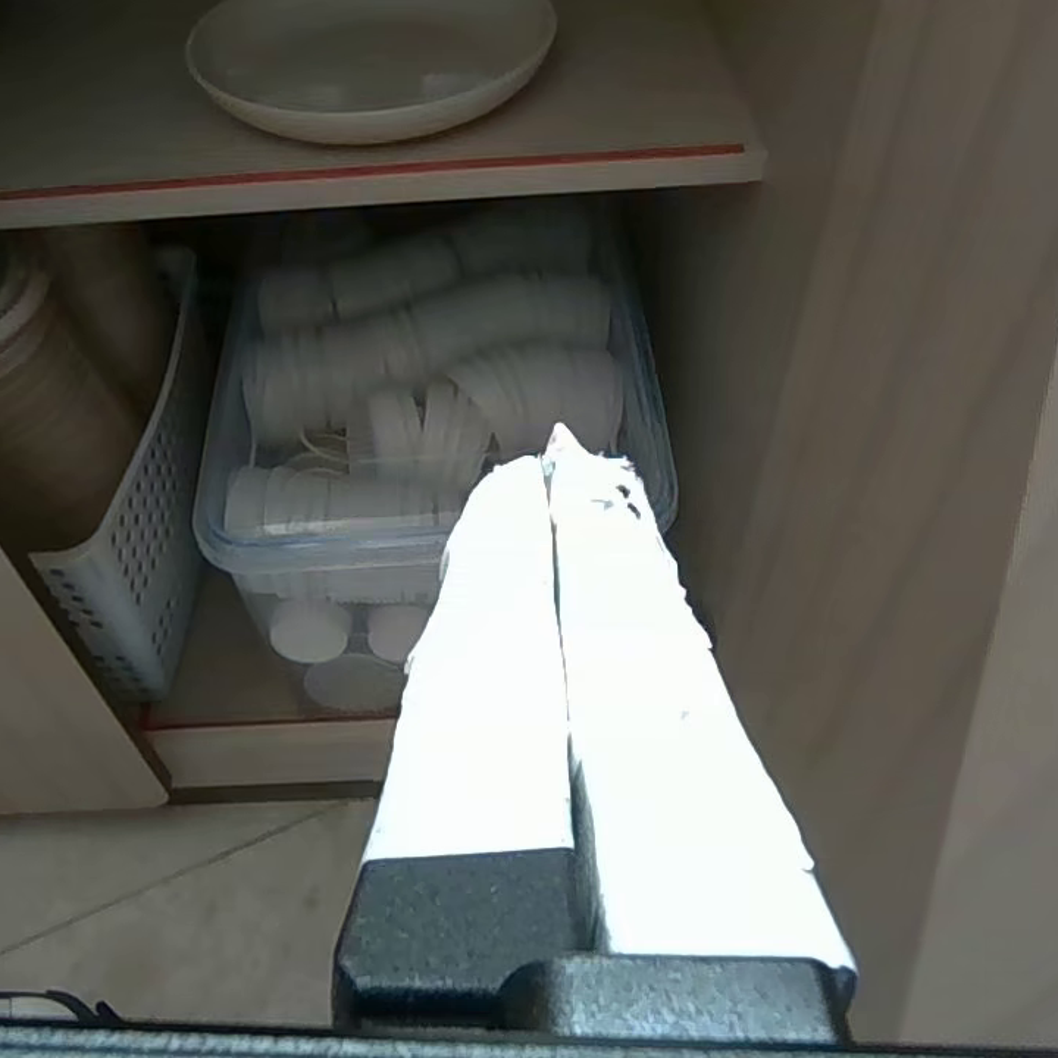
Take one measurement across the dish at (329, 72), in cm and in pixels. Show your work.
Real size ~ 18.6 cm
Endpoints: (191, 72), (534, 72)
Apparent size = 534 - 191 = 343 px
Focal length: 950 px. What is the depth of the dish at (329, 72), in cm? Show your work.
Depth = focal length * real size / apparent size = 950 * 18.6 / 343 = 51.5 cm
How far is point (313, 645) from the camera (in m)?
0.682
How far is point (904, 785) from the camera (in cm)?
37.7
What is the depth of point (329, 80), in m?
0.545
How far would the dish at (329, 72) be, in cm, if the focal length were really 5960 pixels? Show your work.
Depth = focal length * real size / apparent size = 5960 * 18.6 / 343 = 323.2 cm
